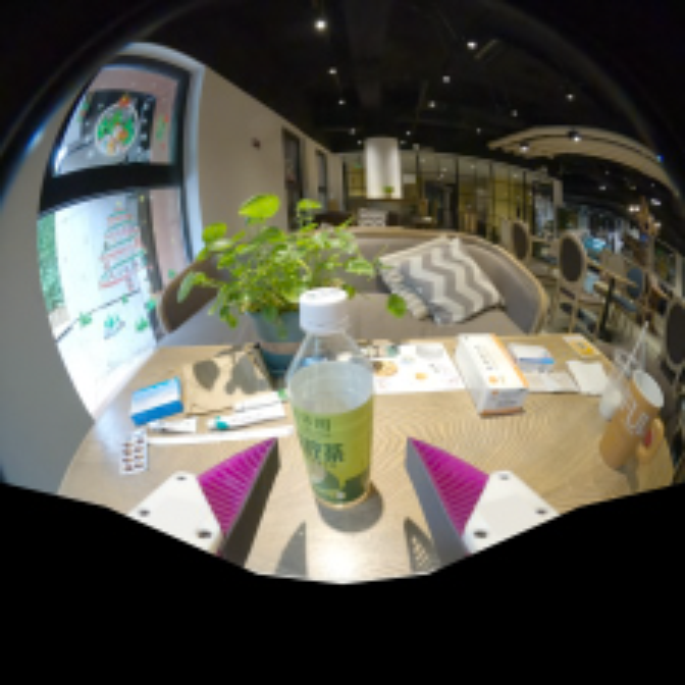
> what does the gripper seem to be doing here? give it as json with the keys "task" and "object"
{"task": "reaching to grasp", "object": "drink bottle"}
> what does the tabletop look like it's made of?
wood, or something wood-look
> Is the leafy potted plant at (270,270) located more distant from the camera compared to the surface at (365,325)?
No
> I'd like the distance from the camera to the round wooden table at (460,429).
It's 323 millimeters away.
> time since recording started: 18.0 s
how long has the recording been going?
it's been going for 18.0 s.
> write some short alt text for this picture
a gripper with purple fingers faces a green-labelled drink on a sunny café-style table.
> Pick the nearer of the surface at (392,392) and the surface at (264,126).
The surface at (392,392) is closer.
